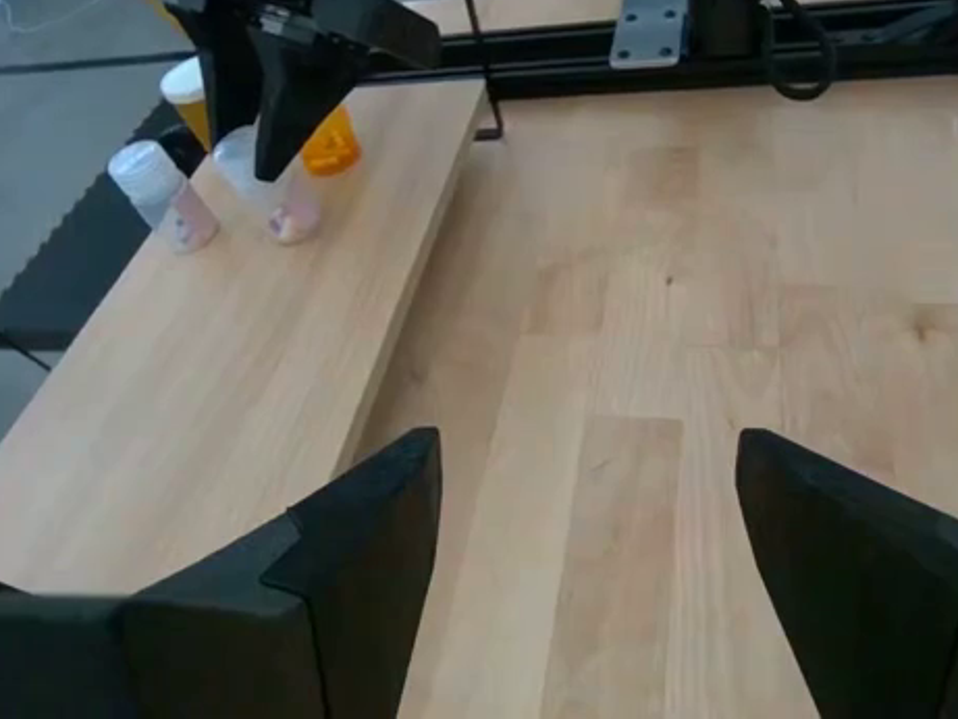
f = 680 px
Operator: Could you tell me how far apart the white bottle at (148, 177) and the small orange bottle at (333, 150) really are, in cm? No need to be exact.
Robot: Around 11 cm.
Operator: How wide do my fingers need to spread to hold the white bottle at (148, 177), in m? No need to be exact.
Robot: Around 0.03 m.
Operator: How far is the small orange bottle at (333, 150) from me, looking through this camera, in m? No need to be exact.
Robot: Around 0.43 m.
